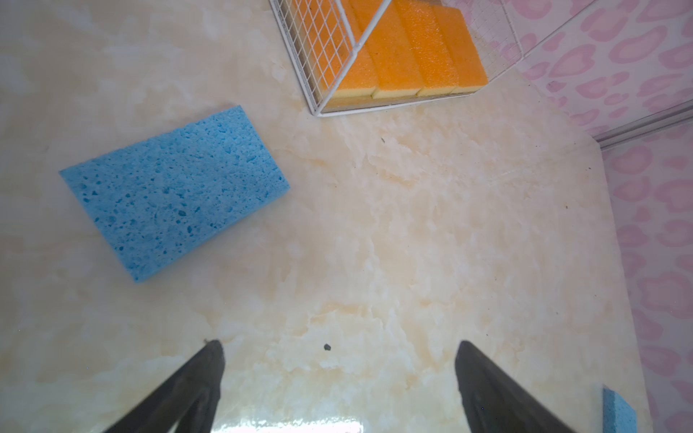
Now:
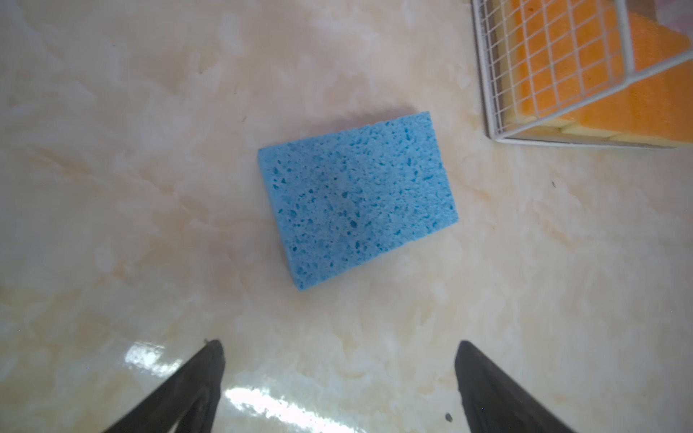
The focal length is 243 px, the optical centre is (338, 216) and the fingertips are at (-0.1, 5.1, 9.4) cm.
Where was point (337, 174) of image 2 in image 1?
[154, 175]
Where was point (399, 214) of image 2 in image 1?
[228, 195]
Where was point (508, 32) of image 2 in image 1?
[297, 29]
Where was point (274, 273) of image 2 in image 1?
[115, 276]
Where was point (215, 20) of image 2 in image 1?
out of view
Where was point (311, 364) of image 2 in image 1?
[175, 345]
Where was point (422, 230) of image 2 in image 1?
[254, 202]
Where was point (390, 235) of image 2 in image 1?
[222, 213]
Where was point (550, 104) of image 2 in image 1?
[332, 79]
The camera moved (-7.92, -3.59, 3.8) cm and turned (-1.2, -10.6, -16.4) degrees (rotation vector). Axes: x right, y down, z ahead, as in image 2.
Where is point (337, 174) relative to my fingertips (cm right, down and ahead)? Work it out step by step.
Same point in image 1: (154, 175)
Lens distortion: small
Without the rotation = (154, 175) rotated by (1.2, 10.6, 16.4) degrees = (232, 135)
Shift in x = 232 - 337 = -105 px
Pixels from centre = 232 - 338 = -106 px
Depth = (focal length * move right - pixels from centre * move ahead) / shift = (243 * (-7.92) - (-106) * 3.8) / (-105) = (-1924.56 - (-402.8)) / (-105) = -1521.76 / (-105) = 14.5 cm
Right of the camera: about -0.1 cm
Down from the camera: about -2.3 cm
From the fingertips = (right, down, depth) - fingertips = (-0.1, -2.3, 14.5) - (-0.1, 5.1, 9.4) = (0.0, -7.4, 5.1) cm
Is that point where the fingertips would close? no
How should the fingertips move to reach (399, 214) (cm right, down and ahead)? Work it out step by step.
Same point in image 1: (228, 195)
Lens distortion: small
Without the rotation = (228, 195) rotated by (1.2, 10.6, 16.4) degrees = (288, 169)
Shift in x = 288 - 399 = -111 px
Pixels from centre = 288 - 338 = -50 px
Depth = (focal length * move right - pixels from centre * move ahead) / shift = (243 * (-7.92) - (-50) * 3.8) / (-111) = (-1924.56 - (-190)) / (-111) = -1734.56 / (-111) = 15.6 cm
Right of the camera = (x - centre x) * depth / focal length = (399 - 338) * 15.6 / 243 = 3.9 cm
Down from the camera = (y - centre y) * depth / focal length = (214 - 216) * 15.6 / 243 = -0.1 cm
From the fingertips = (right, down, depth) - fingertips = (3.9, -0.1, 15.6) - (-0.1, 5.1, 9.4) = (4.0, -5.2, 6.2) cm
Is that point where the fingertips would close? no
